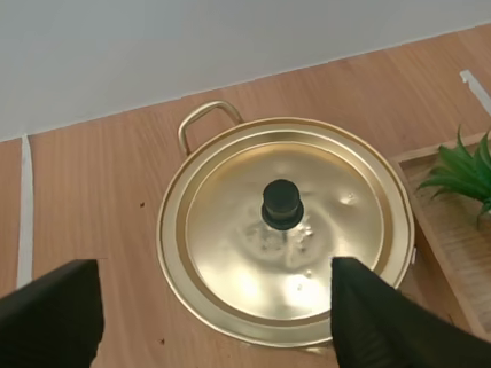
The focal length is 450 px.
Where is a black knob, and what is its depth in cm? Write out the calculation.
Pixel: (281, 202)
Edge pixels: (282, 179), (282, 231)
Size in the image = 231 - 179 = 52 px
Real size: about 3.5 cm
Distance = focal length * real size / size in the image = 450 * 3.5 / 52 = 30.3 cm
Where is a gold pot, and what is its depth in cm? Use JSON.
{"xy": [285, 226], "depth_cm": 29.1}
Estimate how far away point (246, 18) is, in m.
0.412
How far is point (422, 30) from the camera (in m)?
0.487
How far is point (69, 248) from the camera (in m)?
0.387
